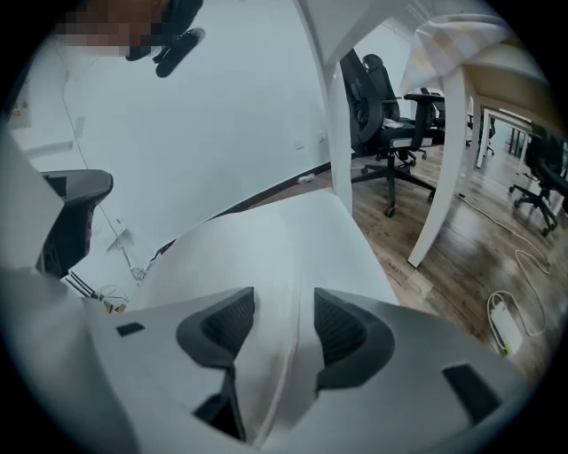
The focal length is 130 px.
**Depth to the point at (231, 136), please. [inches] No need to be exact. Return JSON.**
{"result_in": 34}

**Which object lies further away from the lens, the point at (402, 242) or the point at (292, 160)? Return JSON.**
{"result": "point at (292, 160)"}

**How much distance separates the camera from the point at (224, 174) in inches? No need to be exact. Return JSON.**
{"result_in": 39}

